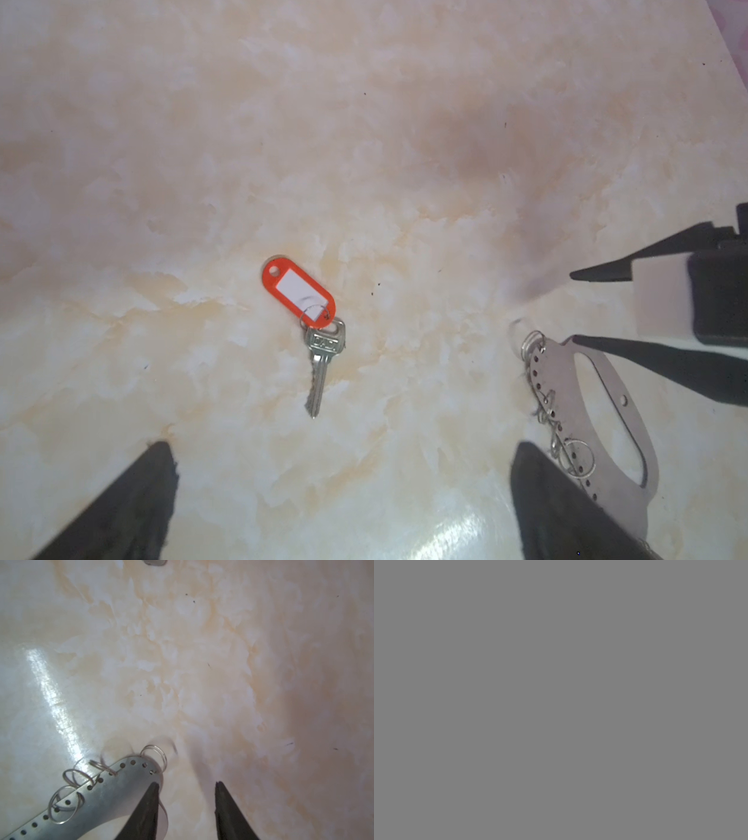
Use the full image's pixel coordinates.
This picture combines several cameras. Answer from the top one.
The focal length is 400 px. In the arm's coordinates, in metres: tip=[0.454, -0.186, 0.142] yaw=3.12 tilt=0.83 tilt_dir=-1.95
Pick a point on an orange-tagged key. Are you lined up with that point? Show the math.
Orange-tagged key: at (312, 318)
Spot straight below the gripper: (244, 413)
Error right in the image: about 0.034 m
Error up in the image: about 0.047 m
Image right, in the arm's axes = (cos(yaw), sin(yaw)) = (cos(3.12), sin(3.12)) = (-1.000, 0.022)
Image up, in the arm's axes = (-sin(yaw), cos(yaw)) = (-0.022, -1.000)
Move = error right * image right + error up * image up = 0.034 * (-1.000, 0.022) + 0.047 * (-0.022, -1.000) = (-0.035, -0.046) m
Goal = tip + move = (0.454, -0.186) + (-0.035, -0.046) = (0.419, -0.232) m
Length of the move = sqrt((-0.035)^2 + (-0.046)^2) = 0.058 m
Lined up (within 0.02 m)? 0.058 >= 0.02, so no
